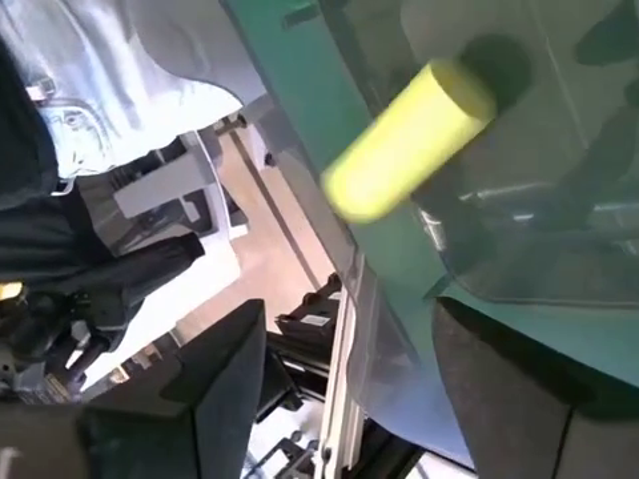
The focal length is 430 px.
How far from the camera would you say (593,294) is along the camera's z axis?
175mm

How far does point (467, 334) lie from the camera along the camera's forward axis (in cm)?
8.5

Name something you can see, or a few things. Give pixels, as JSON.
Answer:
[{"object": "yellow-green bar", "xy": [410, 139]}]

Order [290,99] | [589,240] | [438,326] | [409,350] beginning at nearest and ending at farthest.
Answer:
[438,326] → [589,240] → [290,99] → [409,350]

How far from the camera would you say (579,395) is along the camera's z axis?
6.0 centimetres

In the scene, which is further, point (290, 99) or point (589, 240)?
point (290, 99)

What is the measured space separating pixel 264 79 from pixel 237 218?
105.6 centimetres

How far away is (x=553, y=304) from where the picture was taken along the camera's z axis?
191 millimetres

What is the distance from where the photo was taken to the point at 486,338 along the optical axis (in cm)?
8.0

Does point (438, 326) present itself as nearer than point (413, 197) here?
Yes

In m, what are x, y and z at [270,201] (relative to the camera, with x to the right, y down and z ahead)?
(-0.203, -0.157, 1.773)

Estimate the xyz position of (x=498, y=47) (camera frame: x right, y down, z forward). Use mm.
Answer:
(62, -67, 151)

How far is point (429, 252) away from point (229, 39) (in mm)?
138

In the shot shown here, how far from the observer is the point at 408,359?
20.8cm

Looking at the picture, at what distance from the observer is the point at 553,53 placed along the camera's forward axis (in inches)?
5.51

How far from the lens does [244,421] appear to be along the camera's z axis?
83 millimetres

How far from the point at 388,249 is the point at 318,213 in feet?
0.133
